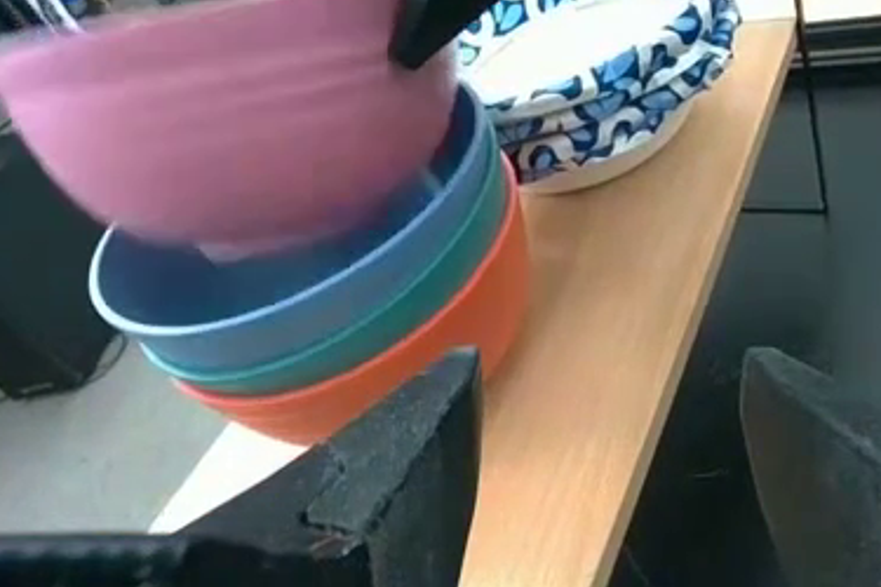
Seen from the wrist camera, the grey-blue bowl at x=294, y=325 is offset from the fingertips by 3 inches to the left.
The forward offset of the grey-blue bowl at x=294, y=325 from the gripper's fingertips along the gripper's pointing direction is 4 inches.
